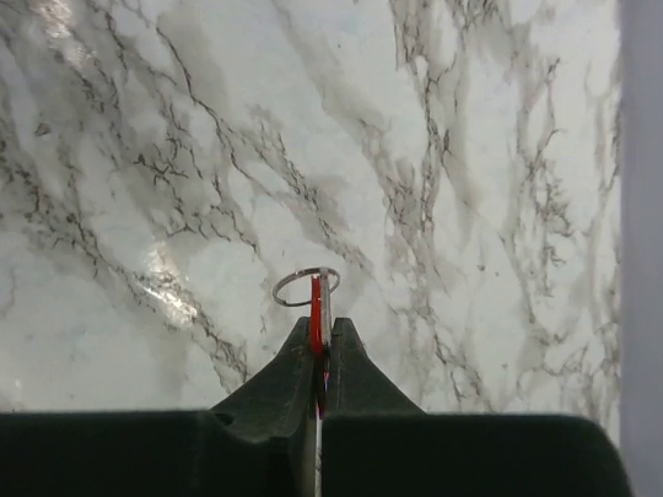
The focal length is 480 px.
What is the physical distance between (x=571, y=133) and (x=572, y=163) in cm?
2.6

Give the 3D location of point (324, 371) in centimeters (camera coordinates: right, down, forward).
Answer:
(-0.1, 2.6, 10.3)

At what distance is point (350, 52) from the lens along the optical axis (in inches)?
11.32

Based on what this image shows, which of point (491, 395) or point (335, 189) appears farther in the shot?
point (491, 395)

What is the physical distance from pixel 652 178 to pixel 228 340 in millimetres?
395

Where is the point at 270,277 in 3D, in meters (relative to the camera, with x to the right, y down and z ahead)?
(-0.037, 0.018, 0.292)

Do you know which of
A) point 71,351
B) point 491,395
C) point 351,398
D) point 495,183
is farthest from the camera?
point 491,395

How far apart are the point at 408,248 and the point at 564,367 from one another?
24.3cm

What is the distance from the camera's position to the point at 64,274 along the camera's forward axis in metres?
0.239

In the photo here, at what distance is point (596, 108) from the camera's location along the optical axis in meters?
0.403

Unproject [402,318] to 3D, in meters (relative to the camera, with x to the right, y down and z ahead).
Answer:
(0.051, 0.051, 0.348)

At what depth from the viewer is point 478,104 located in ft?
1.118

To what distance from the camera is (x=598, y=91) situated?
400 mm

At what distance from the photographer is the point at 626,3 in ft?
1.289

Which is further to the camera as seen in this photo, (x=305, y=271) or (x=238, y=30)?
(x=305, y=271)

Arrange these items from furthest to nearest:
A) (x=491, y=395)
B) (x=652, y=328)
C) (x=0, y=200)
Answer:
(x=652, y=328) → (x=491, y=395) → (x=0, y=200)

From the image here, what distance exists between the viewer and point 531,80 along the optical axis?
1.183 ft

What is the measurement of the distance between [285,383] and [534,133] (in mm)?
347

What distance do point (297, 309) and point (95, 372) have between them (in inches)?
4.67

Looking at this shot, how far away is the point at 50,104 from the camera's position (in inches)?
8.80

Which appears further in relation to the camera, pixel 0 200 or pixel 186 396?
pixel 186 396

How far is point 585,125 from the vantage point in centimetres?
40.0

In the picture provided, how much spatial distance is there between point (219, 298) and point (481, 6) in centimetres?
25.8
